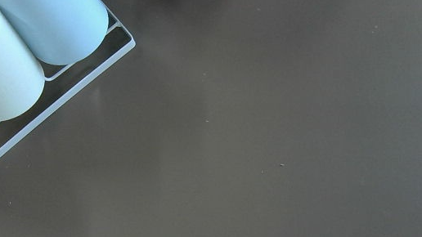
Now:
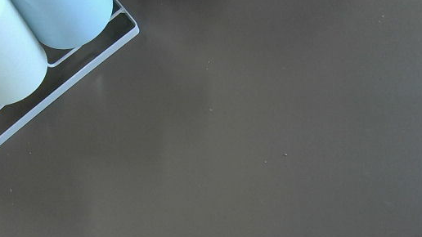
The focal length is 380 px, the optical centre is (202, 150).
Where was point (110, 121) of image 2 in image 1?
[108, 133]
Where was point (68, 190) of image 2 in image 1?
[66, 202]
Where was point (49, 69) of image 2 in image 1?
[46, 82]
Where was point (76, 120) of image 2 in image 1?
[74, 133]
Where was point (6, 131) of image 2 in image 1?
[5, 144]
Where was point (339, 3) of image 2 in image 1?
[333, 14]
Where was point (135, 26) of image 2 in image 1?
[131, 39]
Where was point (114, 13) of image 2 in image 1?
[110, 27]
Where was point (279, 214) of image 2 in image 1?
[276, 224]
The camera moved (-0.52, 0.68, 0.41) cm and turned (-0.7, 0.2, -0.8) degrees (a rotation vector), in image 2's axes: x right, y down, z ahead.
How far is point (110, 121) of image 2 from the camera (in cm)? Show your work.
In image 1: (108, 133)
Lens distortion: small
Corrected for the turn = (108, 133) rotated by (0.7, -0.2, 0.8) degrees = (107, 127)
Disparity in y = 127 - 121 = 6 px, too small to triangulate
Estimated depth ≈ 40.0 cm
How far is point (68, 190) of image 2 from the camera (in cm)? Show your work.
In image 1: (66, 202)
Lens distortion: small
Corrected for the turn = (66, 202) rotated by (0.7, -0.2, 0.8) degrees = (64, 195)
Disparity in y = 195 - 190 = 5 px, too small to triangulate
Estimated depth ≈ 39.2 cm
